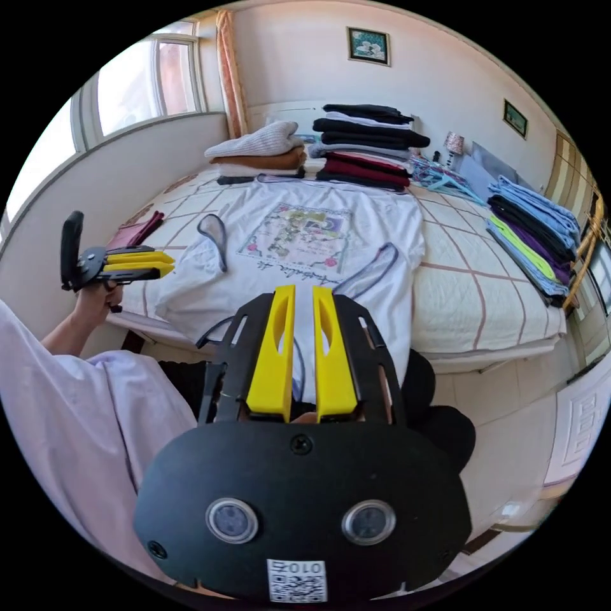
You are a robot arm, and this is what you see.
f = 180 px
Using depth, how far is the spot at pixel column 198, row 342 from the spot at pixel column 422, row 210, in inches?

Approximately 29.8 inches.

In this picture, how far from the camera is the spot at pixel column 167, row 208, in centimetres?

It's about 57.9 centimetres away.

